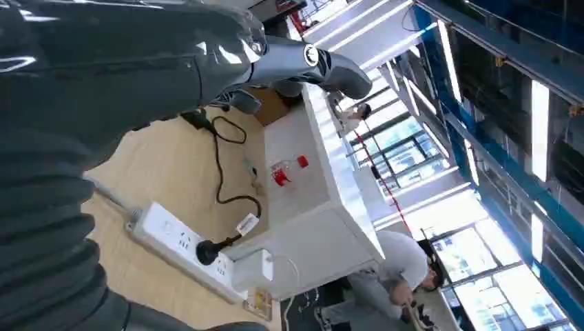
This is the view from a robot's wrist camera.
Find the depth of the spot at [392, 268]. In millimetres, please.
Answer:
1958 millimetres
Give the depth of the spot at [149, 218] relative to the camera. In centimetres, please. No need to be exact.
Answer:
39 centimetres
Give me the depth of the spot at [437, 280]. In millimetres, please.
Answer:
2158 millimetres
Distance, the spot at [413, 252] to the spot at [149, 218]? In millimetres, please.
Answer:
1937 millimetres
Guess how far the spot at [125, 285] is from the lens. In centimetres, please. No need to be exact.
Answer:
35 centimetres
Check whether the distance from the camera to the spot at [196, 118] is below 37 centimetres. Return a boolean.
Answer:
false
